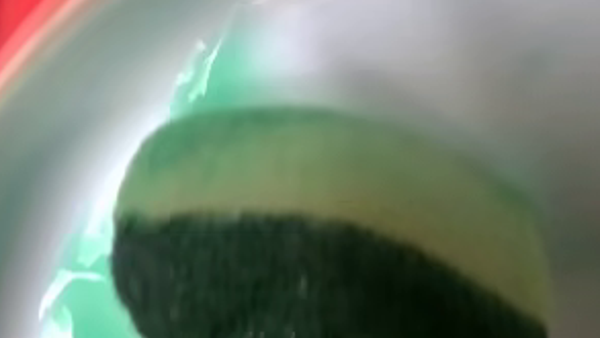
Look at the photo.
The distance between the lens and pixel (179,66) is 9.4cm.
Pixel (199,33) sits 9.3cm from the camera.
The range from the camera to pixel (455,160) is 9.9cm.
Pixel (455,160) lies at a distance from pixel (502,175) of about 0.8cm.
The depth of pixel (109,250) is 9.8cm.
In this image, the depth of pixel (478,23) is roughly 9.5cm.
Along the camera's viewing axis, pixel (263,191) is 9.1cm out.
